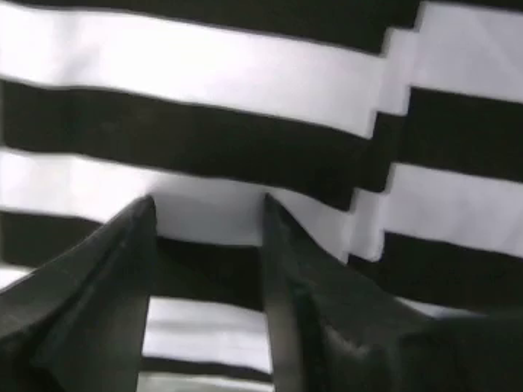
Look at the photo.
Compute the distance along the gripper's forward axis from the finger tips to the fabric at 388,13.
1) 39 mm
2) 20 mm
2

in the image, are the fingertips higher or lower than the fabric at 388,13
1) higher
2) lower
2

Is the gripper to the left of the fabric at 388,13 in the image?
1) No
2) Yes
2

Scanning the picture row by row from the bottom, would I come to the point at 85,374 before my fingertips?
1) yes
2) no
1

